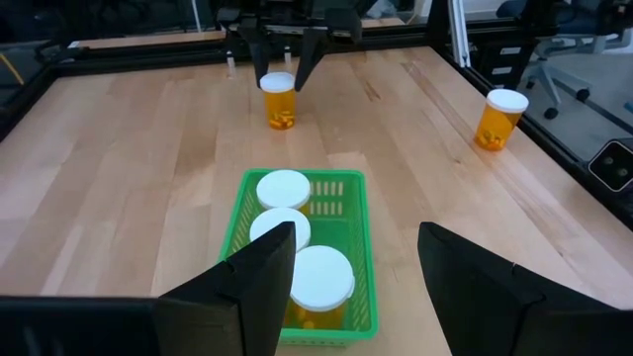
- Give me the width of the pill bottle at column 282, row 188, please. A rough figure will do.
- ~2 inches.
- Which is farther away in this picture, the green basket or the pill bottle at column 282, row 188?
- The green basket.
- Looking at this photo, what's the depth of the white cap at column 321, row 290? A rough figure will do.
- ~8 inches.
